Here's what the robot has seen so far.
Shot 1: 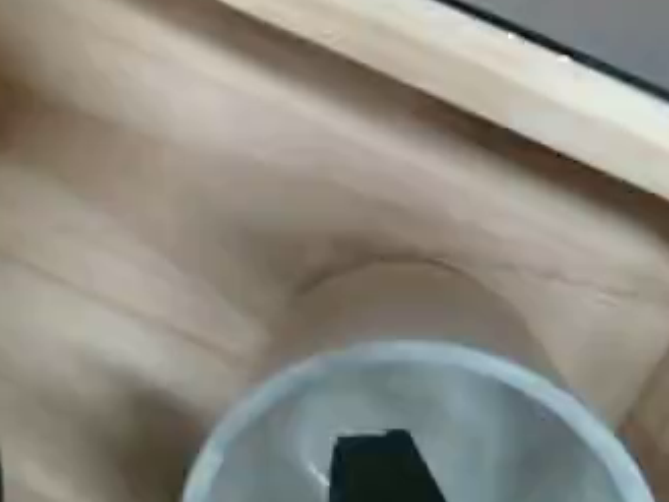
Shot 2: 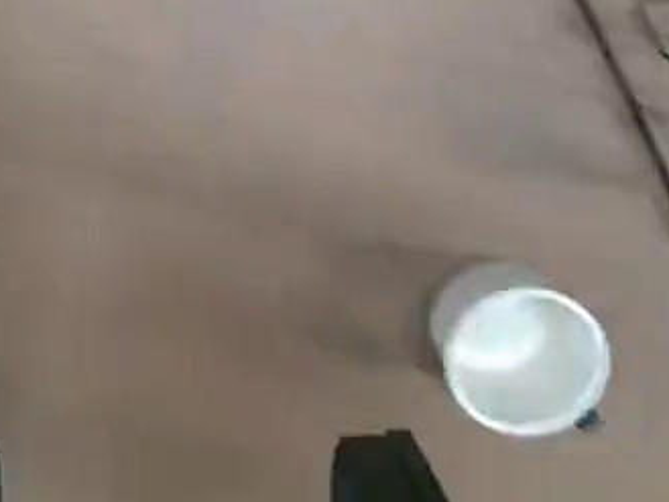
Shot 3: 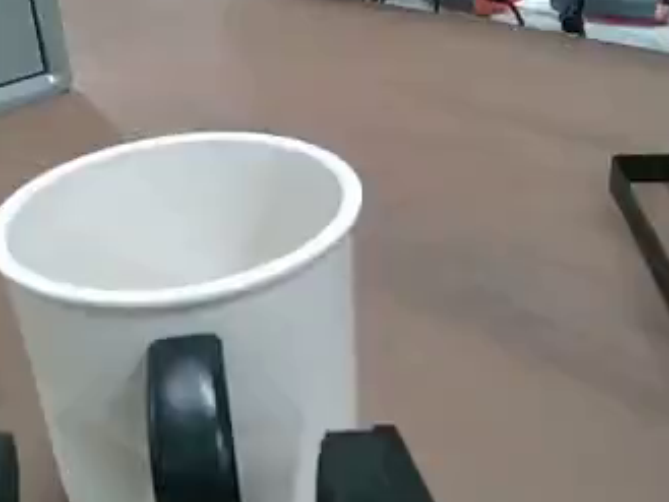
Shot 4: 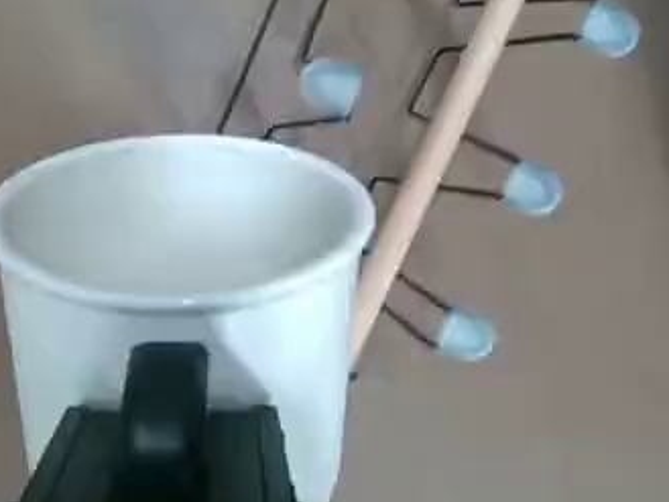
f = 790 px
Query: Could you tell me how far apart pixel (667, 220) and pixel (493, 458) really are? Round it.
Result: 20 centimetres.
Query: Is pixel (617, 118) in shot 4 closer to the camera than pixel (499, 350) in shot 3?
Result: No.
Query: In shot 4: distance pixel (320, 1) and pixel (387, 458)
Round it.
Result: 31 centimetres.
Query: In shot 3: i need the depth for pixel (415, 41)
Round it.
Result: 66 centimetres.
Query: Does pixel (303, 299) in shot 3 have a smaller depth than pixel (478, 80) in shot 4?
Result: Yes.
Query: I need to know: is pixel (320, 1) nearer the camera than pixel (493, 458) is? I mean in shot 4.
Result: Yes.
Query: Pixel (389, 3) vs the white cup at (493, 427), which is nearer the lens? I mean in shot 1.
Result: Pixel (389, 3).
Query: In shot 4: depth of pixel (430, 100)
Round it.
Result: 51 centimetres.
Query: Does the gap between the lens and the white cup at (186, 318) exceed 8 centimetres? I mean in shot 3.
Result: Yes.
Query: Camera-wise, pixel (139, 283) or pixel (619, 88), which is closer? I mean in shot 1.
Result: Pixel (619, 88).
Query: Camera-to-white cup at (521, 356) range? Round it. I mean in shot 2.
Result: 57 centimetres.
